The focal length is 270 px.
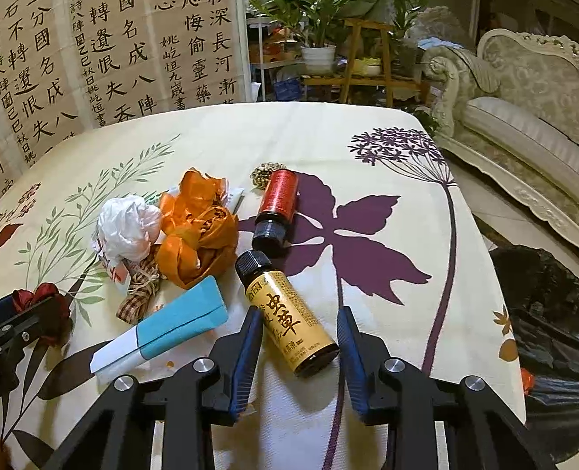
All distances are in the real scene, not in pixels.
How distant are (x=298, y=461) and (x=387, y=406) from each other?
0.060 meters

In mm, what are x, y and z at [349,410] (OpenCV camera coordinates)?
(26, 78, 100)

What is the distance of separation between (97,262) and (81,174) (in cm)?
21.3

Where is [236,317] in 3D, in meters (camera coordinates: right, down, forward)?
(-0.029, 0.044, 0.139)

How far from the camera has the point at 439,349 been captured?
0.114 metres

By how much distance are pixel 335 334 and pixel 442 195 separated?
0.155m

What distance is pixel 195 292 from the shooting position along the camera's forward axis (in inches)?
4.51

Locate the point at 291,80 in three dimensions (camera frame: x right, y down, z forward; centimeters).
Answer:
(0.2, -81.5, 126.4)

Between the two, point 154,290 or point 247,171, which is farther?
point 247,171

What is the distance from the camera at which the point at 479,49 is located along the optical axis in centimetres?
130.1

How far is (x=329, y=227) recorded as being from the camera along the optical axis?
18.3 centimetres

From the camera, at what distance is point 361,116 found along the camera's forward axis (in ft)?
1.082

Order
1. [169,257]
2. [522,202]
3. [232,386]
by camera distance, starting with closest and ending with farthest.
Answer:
[232,386], [169,257], [522,202]

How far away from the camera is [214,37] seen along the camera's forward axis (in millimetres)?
760

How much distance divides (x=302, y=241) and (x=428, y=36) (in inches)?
122.82

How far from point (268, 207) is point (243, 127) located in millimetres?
192

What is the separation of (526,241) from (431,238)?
4.283 feet

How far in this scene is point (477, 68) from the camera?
1.047 metres

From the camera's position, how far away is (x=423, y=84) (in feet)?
6.739

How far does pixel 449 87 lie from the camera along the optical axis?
111.5 cm

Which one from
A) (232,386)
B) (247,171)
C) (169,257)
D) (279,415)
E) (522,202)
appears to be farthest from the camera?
(522,202)

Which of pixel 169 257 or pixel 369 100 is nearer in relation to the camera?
pixel 169 257

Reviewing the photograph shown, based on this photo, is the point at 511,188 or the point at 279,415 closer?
the point at 279,415
